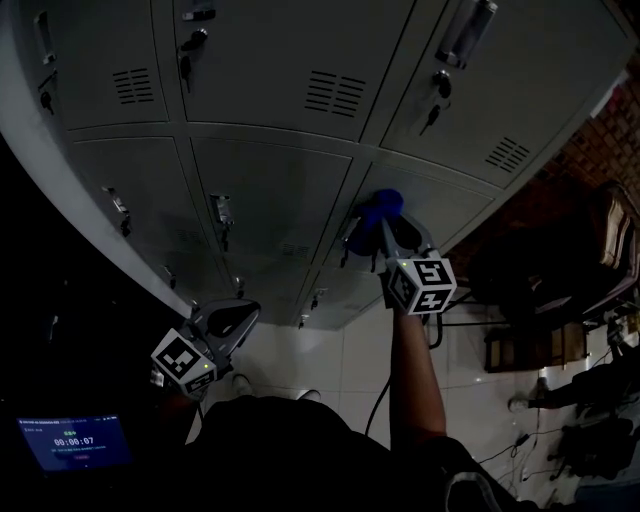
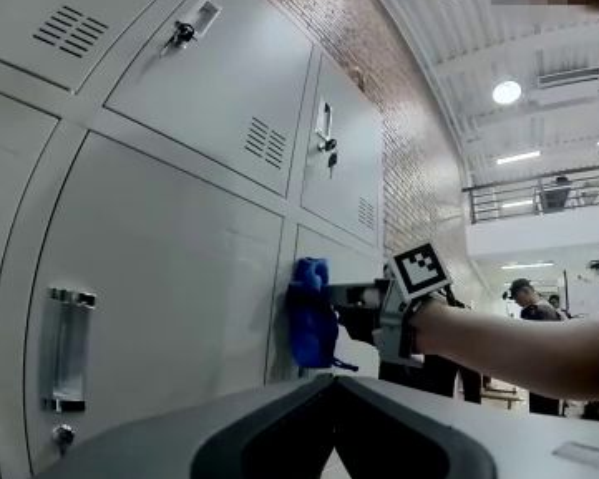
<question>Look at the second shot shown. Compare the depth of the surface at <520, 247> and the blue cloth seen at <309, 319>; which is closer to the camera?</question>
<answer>the blue cloth seen at <309, 319></answer>
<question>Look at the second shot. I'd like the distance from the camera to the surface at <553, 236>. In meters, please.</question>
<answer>3.52 meters</answer>
